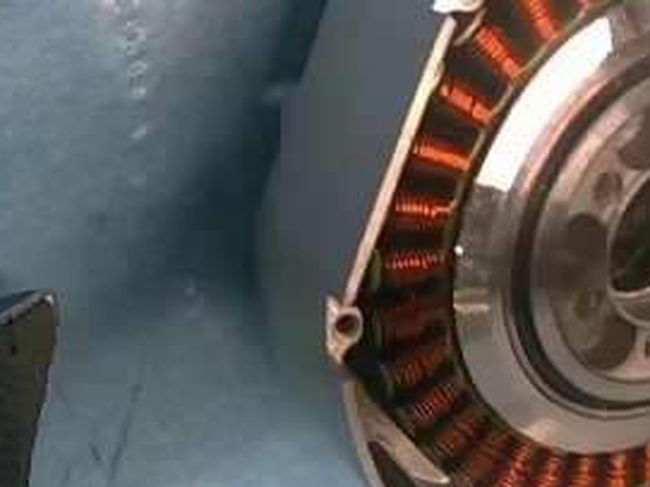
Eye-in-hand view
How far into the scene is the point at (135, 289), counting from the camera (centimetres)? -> About 12.4 centimetres from the camera.
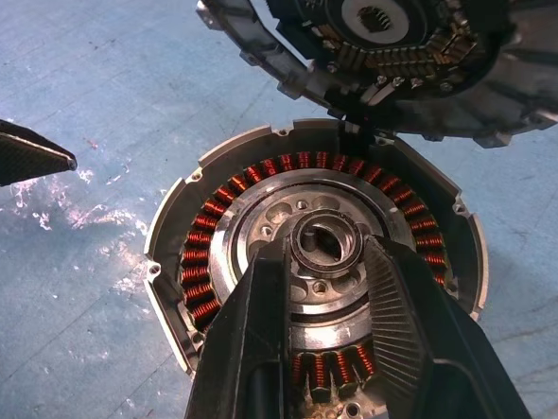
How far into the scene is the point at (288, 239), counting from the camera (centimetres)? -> About 10.6 centimetres from the camera.
